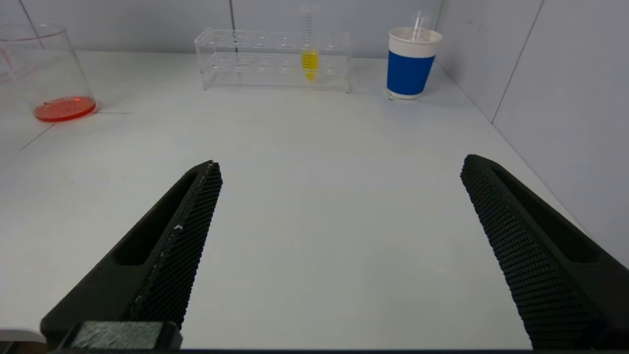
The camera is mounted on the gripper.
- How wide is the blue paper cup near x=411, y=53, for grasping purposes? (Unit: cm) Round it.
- Approximately 6 centimeters.
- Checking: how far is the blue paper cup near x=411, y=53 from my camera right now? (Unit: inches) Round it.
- Approximately 18 inches.
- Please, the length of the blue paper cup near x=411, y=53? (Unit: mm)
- Approximately 89 millimeters.
